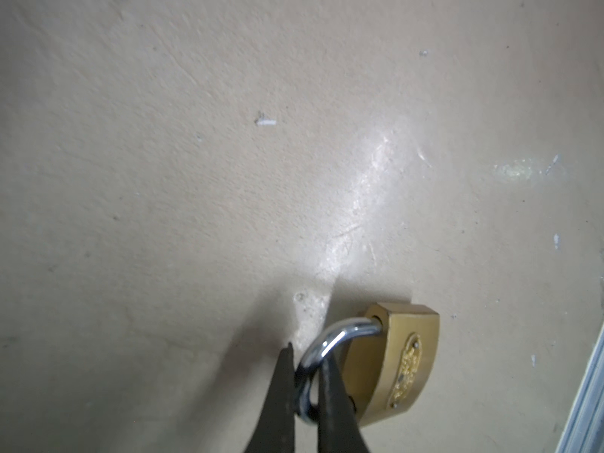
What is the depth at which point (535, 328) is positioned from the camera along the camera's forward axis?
0.171 m

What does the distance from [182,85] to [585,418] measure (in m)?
0.372

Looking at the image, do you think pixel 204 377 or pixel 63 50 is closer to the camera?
pixel 63 50

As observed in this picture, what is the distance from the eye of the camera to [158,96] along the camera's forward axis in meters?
0.082

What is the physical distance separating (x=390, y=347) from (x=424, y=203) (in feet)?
0.217

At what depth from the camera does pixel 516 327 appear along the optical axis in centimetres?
16.4

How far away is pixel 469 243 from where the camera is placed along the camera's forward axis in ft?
0.453

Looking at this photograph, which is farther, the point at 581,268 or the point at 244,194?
the point at 581,268

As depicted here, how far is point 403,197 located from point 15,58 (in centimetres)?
13.8

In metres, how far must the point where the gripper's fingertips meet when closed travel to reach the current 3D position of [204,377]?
0.041

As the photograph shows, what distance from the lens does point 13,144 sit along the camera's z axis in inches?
2.87

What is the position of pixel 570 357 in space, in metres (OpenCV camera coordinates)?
(0.210, 0.095, 0.193)

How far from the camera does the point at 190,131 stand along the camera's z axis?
86 millimetres

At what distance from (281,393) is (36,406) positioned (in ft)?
0.259

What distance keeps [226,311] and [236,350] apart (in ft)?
0.054

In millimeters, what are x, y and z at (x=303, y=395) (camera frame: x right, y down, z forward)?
(1, 53, 87)

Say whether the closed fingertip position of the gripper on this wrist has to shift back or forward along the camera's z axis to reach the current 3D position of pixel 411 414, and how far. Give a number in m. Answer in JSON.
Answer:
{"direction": "forward", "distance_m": 0.046}

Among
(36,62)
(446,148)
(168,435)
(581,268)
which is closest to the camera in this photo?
(36,62)

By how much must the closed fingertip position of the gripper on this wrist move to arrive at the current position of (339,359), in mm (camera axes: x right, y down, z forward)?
(14, 7, 19)

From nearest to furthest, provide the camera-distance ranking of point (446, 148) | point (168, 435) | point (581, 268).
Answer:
1. point (168, 435)
2. point (446, 148)
3. point (581, 268)

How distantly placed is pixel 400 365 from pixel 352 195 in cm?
6.7

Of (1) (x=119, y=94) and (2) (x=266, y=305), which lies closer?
(1) (x=119, y=94)

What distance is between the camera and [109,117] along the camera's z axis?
3.10 inches

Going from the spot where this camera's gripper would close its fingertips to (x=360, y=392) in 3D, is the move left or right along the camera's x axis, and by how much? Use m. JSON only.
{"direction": "right", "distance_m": 0.020}

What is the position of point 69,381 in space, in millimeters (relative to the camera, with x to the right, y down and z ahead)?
(-75, 47, 86)

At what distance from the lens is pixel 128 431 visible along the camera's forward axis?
0.310 ft

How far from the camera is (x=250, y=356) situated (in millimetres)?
105
